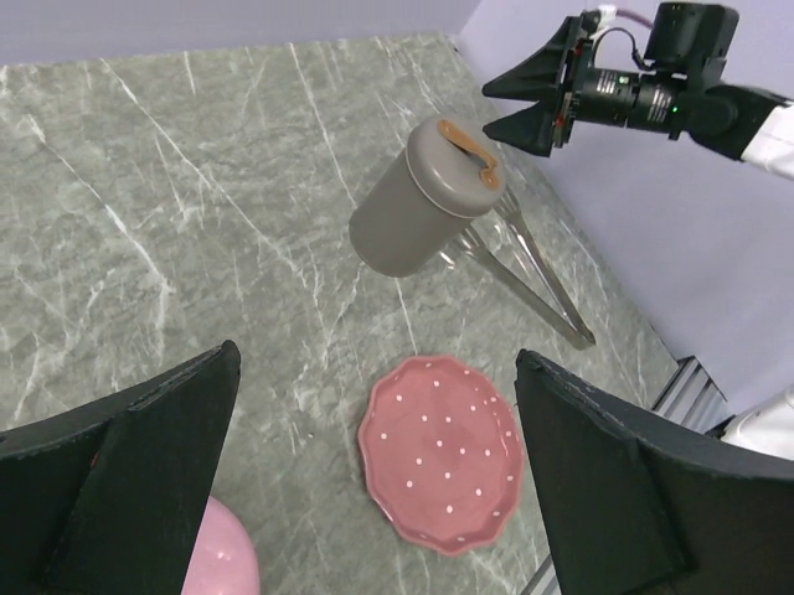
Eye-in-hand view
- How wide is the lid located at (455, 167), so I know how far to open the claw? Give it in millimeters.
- 103 millimeters.
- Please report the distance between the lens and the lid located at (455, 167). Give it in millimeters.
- 454 millimeters.
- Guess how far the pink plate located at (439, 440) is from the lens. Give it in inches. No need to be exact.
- 20 inches.
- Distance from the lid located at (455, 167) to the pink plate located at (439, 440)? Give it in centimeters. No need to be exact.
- 28 centimeters.
